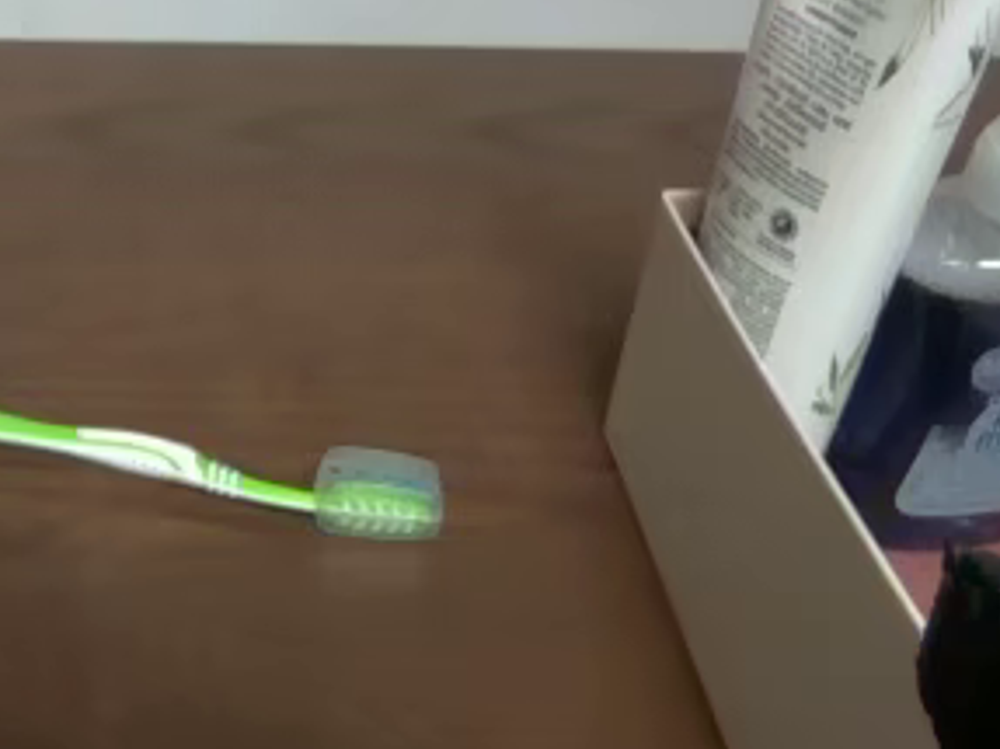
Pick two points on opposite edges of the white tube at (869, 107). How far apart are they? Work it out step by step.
Actual size ≈ 5.2 cm
Edge pixels: (743, 73), (951, 130)
Size in the image = √((951 − 743)² + (130 − 73)²) = 216 px
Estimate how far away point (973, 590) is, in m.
0.085
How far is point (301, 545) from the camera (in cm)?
32.1
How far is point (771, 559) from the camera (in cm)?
24.9
